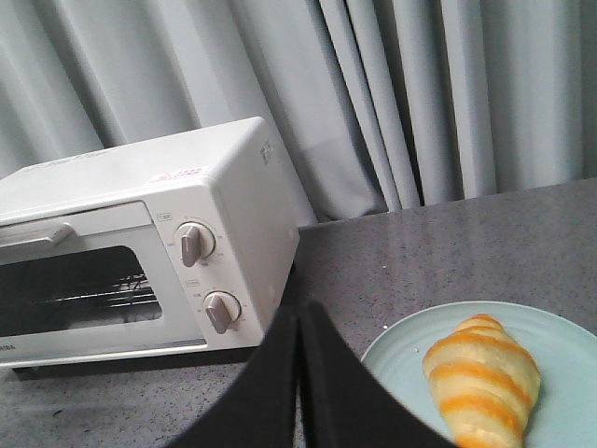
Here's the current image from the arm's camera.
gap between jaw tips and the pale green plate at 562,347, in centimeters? 34.5 cm
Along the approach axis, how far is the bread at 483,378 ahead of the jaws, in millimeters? 166 mm
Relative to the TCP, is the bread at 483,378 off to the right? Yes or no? yes
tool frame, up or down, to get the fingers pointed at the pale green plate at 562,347 down
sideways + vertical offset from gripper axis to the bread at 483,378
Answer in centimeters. right 13.1 cm, down 15.4 cm
